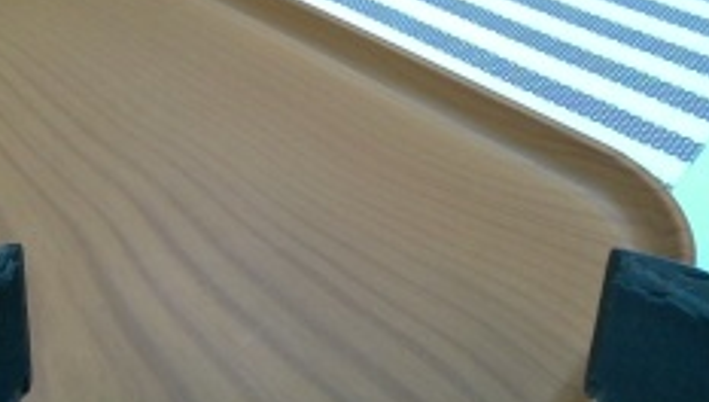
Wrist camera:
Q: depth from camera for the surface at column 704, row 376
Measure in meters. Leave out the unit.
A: 0.080
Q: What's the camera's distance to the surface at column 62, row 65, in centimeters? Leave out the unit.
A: 21.7
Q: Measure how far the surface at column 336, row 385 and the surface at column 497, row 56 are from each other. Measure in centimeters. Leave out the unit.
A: 14.0
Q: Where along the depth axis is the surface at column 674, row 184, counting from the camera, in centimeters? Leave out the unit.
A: 20.4
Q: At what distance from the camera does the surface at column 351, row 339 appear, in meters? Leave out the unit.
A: 0.154
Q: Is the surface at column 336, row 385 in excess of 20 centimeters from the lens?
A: Nope.
